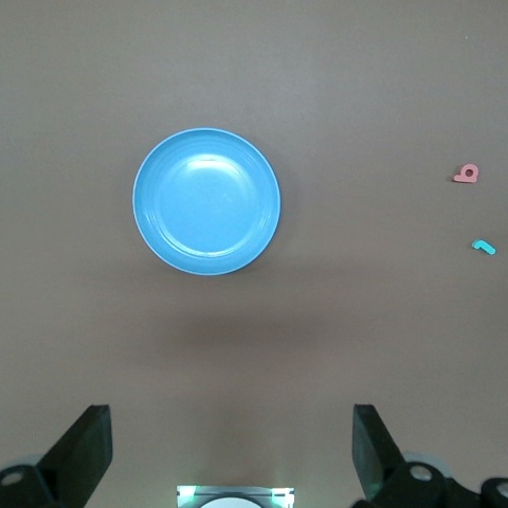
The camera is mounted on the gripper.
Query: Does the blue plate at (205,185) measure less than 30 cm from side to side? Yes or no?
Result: Yes.
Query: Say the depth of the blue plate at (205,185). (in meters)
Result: 0.563
